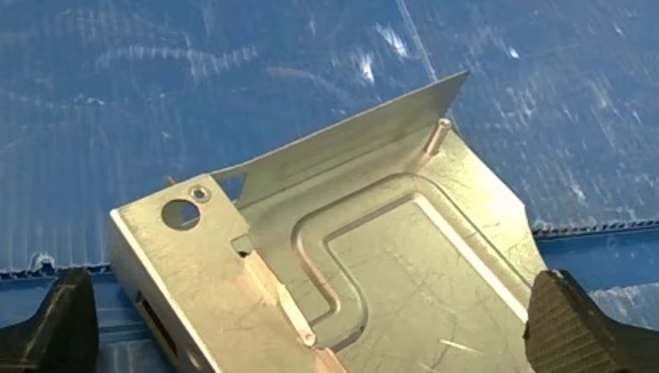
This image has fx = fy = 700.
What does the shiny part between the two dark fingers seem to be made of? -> Sheet metal
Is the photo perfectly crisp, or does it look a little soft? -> It looks a little soft, with fine details slightly blurred.
Does point (637, 357) fall at a range of less than 5 centimeters from the camera? Return a boolean. -> False
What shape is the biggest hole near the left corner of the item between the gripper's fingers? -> Round
How much more depth does point (551, 4) have than the tilted silvery bracket near (362, 349) in cm? -> 11.3 centimeters
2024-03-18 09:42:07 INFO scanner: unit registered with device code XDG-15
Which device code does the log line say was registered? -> The log line says the device code XDG-15 was registered.
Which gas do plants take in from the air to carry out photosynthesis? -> Plants take in carbon dioxide for photosynthesis.
How far does point (223, 268) sit from the tilted silvery bracket near (362, 349) in cm? -> 4.3 centimeters
